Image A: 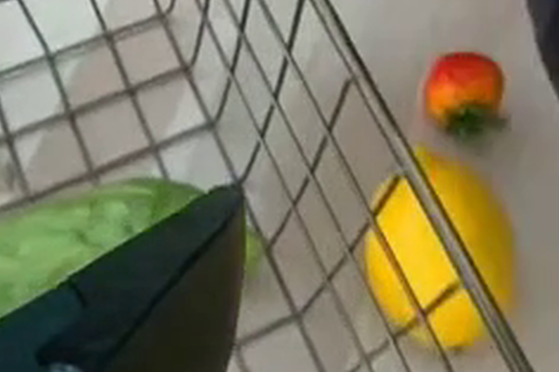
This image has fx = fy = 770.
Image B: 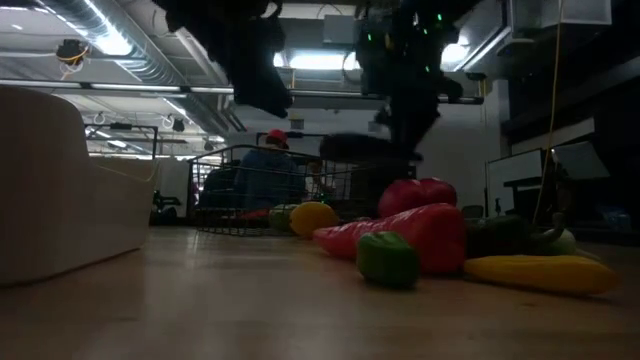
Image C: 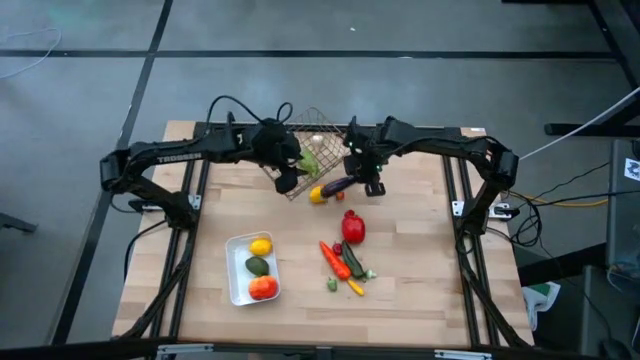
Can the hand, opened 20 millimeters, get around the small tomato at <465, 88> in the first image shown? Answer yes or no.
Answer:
no
